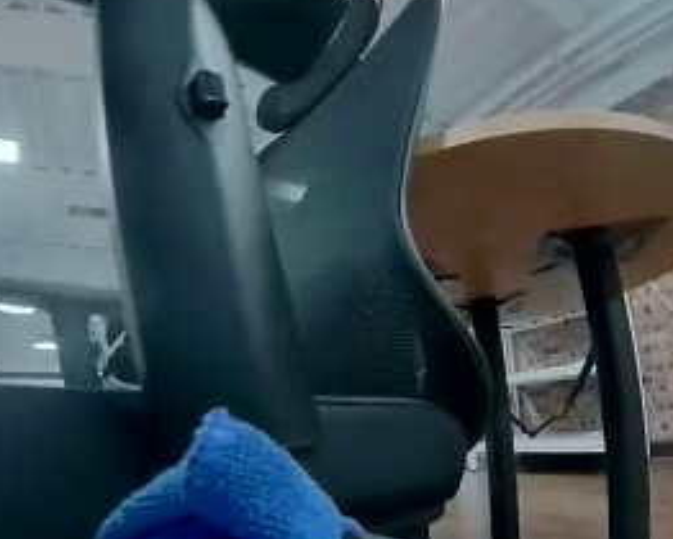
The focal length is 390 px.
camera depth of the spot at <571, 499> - 132cm
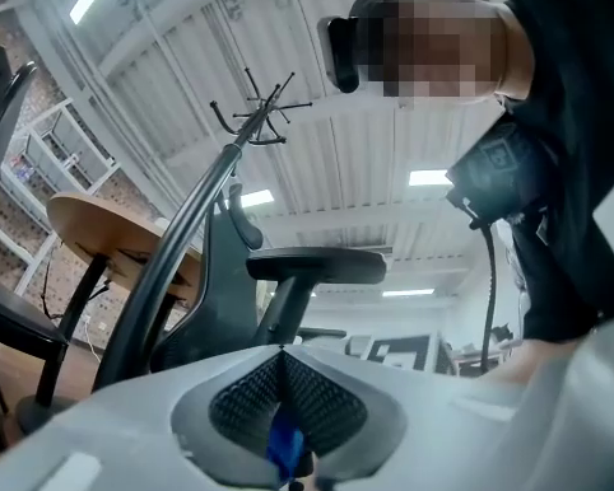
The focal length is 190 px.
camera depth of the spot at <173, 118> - 197cm
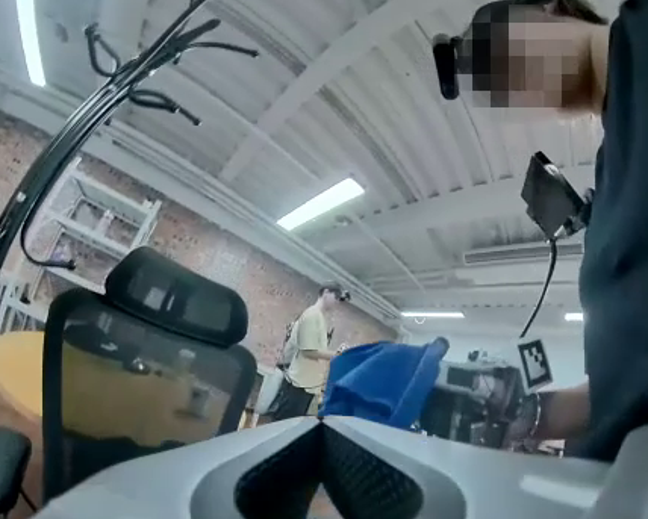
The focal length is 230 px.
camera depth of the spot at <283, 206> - 324cm
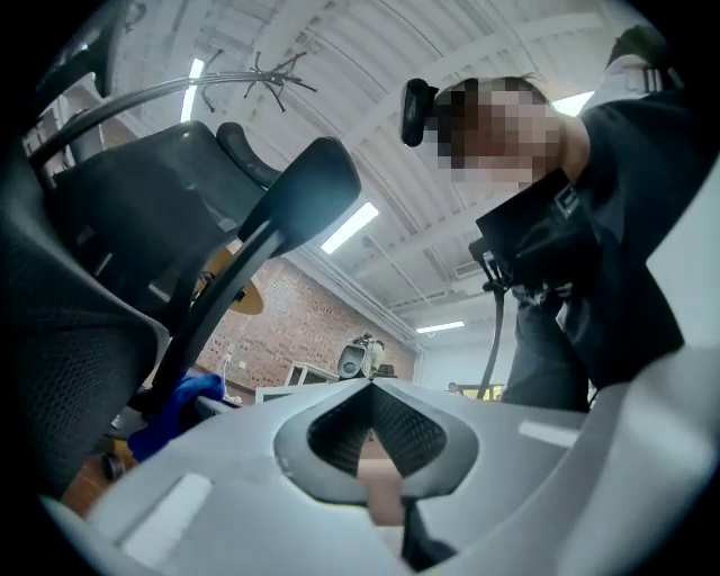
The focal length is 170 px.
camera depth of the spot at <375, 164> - 200cm
